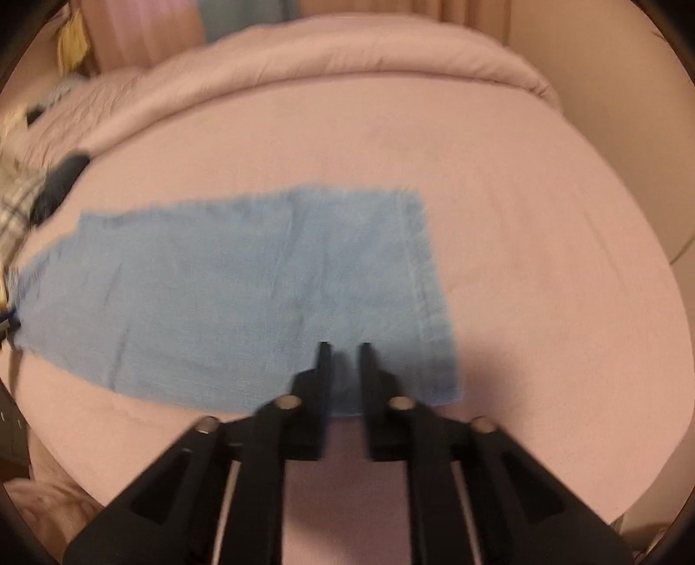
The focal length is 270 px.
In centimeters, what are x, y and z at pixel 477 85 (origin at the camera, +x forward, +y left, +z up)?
(28.2, -19.4, 29.9)

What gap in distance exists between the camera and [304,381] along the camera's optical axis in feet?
0.306

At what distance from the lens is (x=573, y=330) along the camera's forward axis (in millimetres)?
125

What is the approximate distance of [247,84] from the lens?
334 mm

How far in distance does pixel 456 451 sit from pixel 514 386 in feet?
0.253

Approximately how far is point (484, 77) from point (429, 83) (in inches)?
4.58

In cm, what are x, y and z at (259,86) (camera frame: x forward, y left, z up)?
(34.2, 15.7, 33.8)

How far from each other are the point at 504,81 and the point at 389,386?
48.1 centimetres

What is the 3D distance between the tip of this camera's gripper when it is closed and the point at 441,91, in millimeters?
343

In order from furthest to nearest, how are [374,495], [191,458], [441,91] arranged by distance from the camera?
[441,91] > [374,495] > [191,458]

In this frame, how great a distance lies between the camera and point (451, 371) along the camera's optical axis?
0.405 feet

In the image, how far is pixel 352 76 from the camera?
314 millimetres

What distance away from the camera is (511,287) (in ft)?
0.468

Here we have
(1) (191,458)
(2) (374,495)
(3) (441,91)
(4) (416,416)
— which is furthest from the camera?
(3) (441,91)

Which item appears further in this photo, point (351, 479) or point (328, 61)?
point (328, 61)

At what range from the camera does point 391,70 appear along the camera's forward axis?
1.014ft

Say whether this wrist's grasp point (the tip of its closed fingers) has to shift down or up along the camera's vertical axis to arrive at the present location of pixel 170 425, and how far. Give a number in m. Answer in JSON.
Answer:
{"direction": "down", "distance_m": 0.049}

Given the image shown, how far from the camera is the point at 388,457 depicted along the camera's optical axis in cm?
6.6

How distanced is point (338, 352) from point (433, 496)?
9.3 centimetres

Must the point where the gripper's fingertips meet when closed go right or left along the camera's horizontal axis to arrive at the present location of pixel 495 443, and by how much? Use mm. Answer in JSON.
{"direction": "right", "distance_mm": 40}

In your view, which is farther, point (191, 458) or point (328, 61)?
point (328, 61)

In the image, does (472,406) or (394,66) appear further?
(394,66)

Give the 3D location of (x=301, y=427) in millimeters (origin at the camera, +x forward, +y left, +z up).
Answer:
(71, 15, -45)

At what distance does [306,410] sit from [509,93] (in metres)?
0.472

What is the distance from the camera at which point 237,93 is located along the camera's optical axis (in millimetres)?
348

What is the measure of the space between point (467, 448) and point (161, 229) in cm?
23.9

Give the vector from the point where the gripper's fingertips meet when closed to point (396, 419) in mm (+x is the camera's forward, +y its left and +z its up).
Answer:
(-56, -13, -6)
